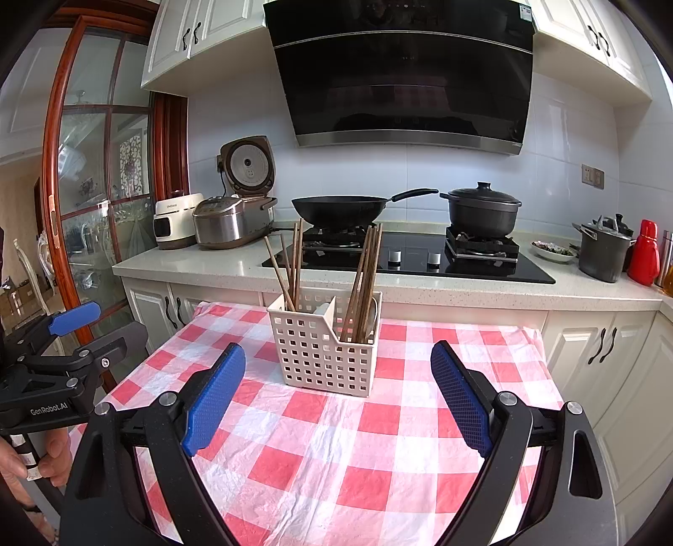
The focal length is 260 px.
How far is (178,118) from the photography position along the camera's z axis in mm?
1056

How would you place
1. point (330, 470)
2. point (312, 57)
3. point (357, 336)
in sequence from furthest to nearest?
point (312, 57)
point (357, 336)
point (330, 470)

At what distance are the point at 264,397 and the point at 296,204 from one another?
0.579 metres

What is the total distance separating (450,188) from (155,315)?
130.2 cm

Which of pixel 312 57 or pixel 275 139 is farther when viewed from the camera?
pixel 275 139

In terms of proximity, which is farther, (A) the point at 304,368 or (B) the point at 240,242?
(B) the point at 240,242

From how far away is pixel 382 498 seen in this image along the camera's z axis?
0.211 metres

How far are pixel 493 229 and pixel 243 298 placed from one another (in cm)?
72.2

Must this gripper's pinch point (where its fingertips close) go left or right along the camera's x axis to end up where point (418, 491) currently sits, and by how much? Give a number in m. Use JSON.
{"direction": "right", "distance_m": 0.092}

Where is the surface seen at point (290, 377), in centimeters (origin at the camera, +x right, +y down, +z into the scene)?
(-7.6, 16.0, 39.1)

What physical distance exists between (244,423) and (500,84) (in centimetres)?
114.0

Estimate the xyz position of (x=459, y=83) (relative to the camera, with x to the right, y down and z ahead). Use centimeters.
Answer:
(40.9, -65.5, 62.2)

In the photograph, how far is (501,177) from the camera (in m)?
0.880

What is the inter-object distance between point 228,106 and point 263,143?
41.8 centimetres

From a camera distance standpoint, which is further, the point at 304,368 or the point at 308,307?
the point at 308,307

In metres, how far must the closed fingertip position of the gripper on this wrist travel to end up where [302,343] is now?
0.239

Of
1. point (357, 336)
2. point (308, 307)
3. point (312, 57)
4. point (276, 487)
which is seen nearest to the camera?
point (276, 487)

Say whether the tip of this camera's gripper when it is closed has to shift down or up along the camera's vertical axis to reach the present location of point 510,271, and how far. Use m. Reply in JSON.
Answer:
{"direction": "up", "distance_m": 0.052}

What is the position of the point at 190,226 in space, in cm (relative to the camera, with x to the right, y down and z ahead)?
(-62.7, -21.7, 96.2)

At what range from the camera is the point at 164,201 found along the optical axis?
882 mm

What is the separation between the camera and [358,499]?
213 millimetres

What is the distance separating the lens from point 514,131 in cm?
68.7

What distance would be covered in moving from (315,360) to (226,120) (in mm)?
1273

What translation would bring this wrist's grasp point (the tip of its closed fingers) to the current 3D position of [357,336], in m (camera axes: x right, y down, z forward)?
(0.027, 0.049, 0.244)

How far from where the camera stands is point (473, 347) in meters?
0.460

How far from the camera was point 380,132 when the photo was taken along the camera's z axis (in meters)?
0.853

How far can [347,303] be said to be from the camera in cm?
40.0
